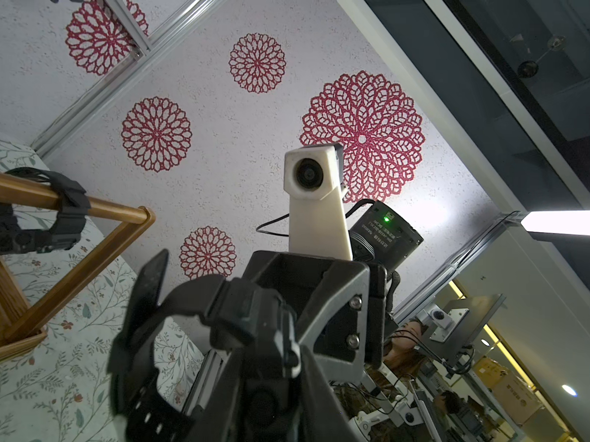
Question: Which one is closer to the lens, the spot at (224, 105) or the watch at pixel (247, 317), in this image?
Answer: The watch at pixel (247, 317) is nearer the lens.

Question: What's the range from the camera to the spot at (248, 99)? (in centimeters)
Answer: Roughly 72.9cm.

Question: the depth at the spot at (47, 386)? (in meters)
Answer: Its depth is about 0.304m.

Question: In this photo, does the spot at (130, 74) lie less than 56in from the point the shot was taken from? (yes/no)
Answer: yes

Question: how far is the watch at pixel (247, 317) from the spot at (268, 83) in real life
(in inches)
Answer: Close to 30.4in.

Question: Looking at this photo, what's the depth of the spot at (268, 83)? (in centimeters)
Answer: Close to 73.3cm.

